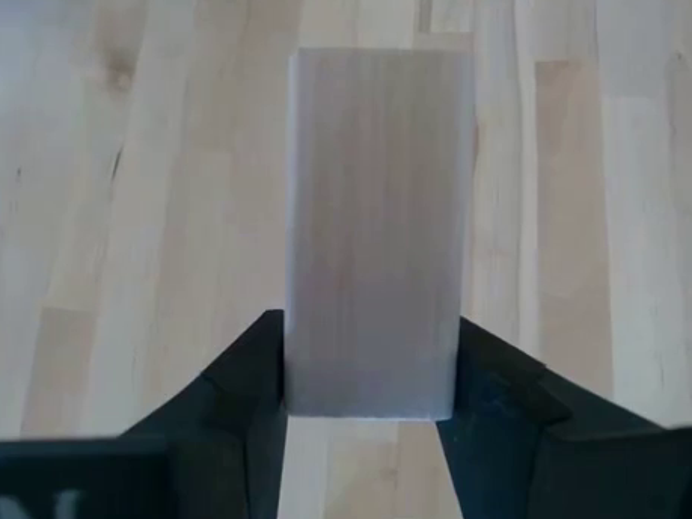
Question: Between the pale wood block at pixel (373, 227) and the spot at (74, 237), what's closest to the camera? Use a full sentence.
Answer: Between the pale wood block at pixel (373, 227) and the spot at (74, 237), the one closer to the camera is the pale wood block at pixel (373, 227).

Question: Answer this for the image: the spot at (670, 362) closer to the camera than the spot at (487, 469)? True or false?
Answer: False.

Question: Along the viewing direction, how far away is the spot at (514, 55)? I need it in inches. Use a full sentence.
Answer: The range from the camera to the spot at (514, 55) is 15.8 inches.

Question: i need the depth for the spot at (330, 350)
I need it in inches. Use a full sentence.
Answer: The camera sees the spot at (330, 350) at a depth of 3.5 inches.

